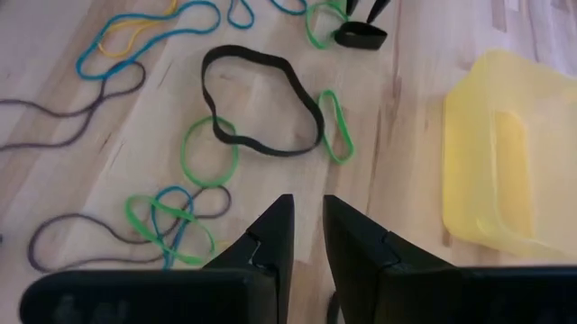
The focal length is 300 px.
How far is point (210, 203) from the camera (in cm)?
23.6
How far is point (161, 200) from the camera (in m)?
0.23
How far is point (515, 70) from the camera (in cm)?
29.7
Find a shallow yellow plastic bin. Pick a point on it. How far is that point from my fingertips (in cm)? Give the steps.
Where the fingertips would meet: at (315, 210), depth ≈ 10.9 cm
Shallow yellow plastic bin: at (509, 136), depth ≈ 33.8 cm
Ahead = object depth - fingertip depth = 33.8 - 10.9 = 22.9 cm
Right of the fingertips ≈ 24.8 cm
Down from the fingertips ≈ -4.6 cm
Total distance = √(ahead² + right² + down²) = √(22.9² + 24.8² + (-4.6)²) = 34.1 cm
